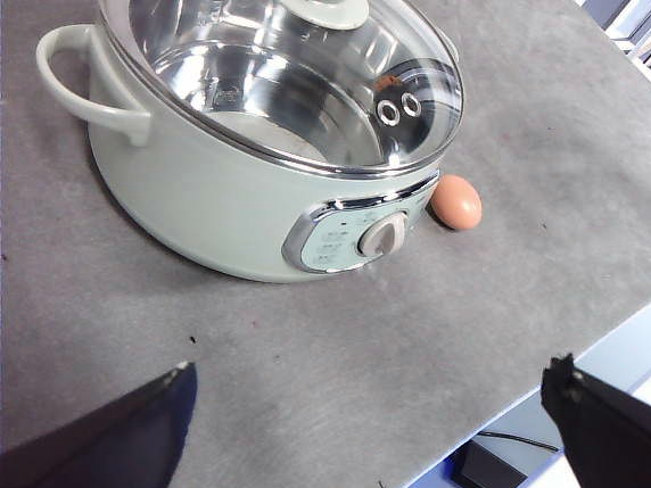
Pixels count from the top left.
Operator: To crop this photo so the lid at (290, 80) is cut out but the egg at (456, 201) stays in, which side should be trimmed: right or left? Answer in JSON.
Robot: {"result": "left"}
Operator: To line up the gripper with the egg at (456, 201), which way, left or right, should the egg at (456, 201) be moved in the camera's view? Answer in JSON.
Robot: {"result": "left"}
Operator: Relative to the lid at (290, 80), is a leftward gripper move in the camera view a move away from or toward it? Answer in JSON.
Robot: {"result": "toward"}
